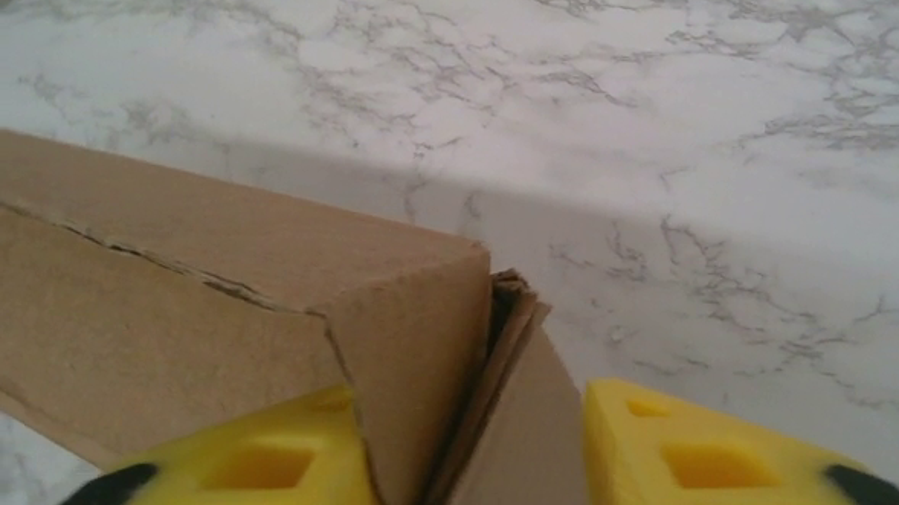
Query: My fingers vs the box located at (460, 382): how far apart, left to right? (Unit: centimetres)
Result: Left: 0.5 cm.
